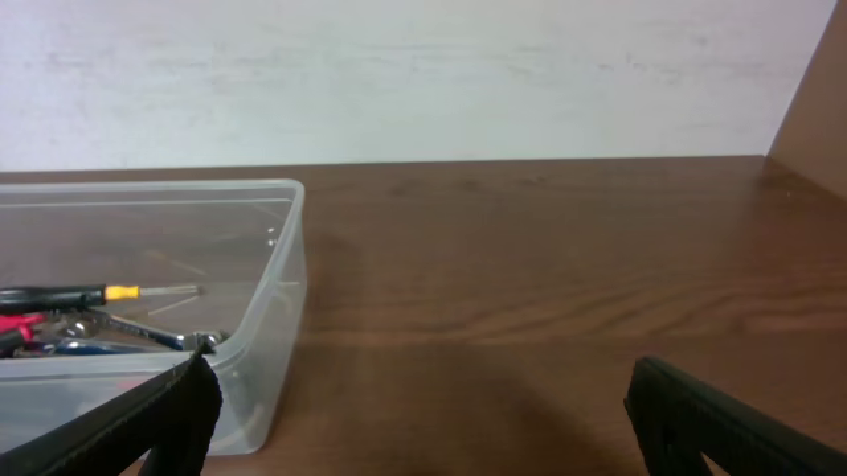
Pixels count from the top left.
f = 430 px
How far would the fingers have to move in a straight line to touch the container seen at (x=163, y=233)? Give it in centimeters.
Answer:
33.3
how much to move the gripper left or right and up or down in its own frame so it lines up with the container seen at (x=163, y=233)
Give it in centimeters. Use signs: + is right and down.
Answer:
[-21.2, 7.2]
